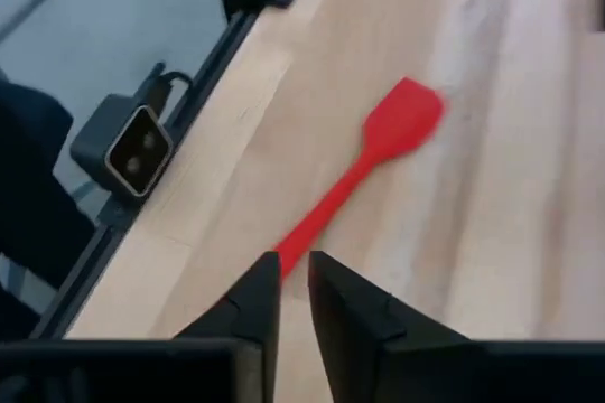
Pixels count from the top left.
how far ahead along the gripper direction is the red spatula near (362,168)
4.9 inches along the approach axis.
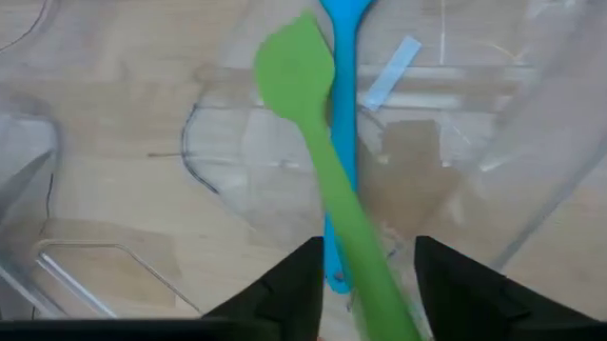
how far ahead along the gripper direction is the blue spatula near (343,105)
3.3 inches along the approach axis.
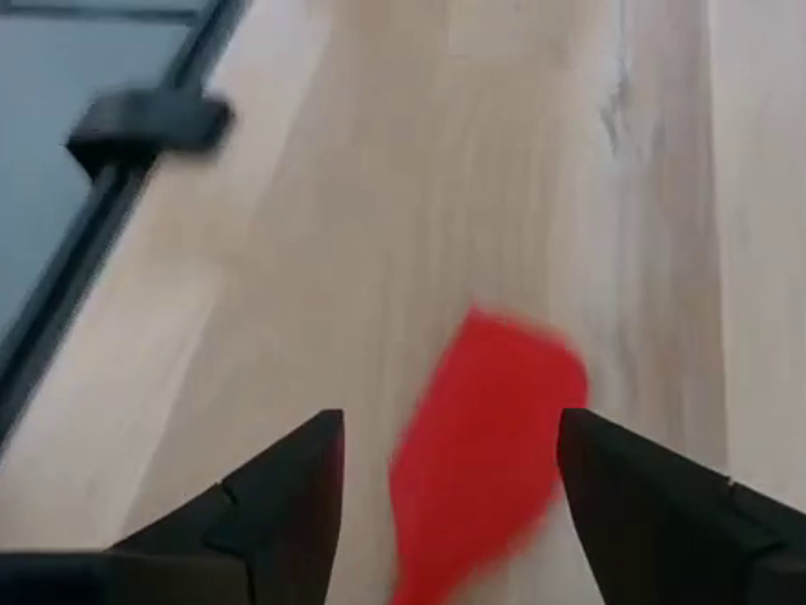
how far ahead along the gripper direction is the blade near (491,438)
1.1 inches along the approach axis.
